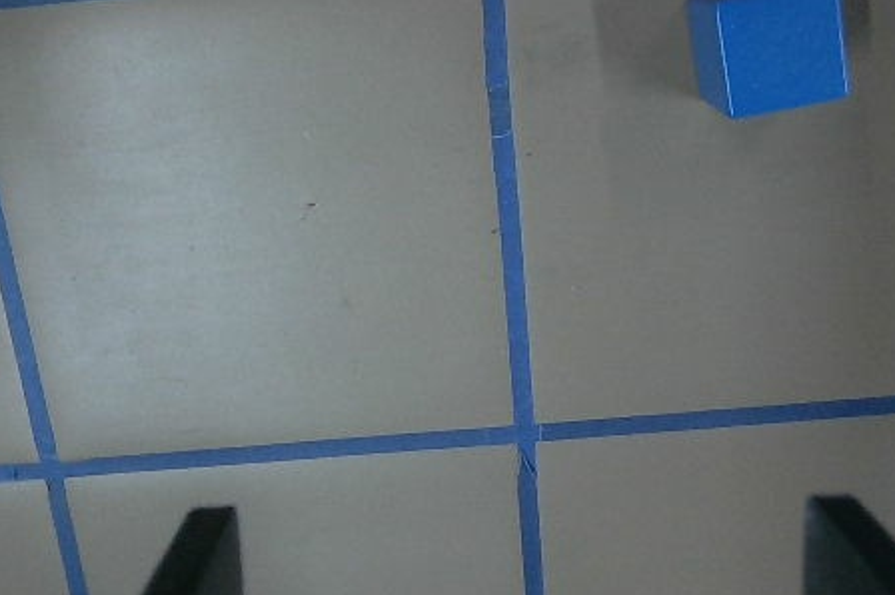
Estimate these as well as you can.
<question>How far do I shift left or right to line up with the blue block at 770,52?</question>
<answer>The left-right offset of the blue block at 770,52 with respect to the end effector is 11.6 cm right.</answer>
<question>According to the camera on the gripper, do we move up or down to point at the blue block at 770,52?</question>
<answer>From the wrist cam's viewpoint, getting the tool on the blue block at 770,52 means going up.</answer>
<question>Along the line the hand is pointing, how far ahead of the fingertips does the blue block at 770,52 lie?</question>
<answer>The remaining forward travel before the fingers are even with the blue block at 770,52 is 22.3 cm.</answer>
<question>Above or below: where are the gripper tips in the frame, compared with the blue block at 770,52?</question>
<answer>The gripper tips appear below the blue block at 770,52 in the frame.</answer>
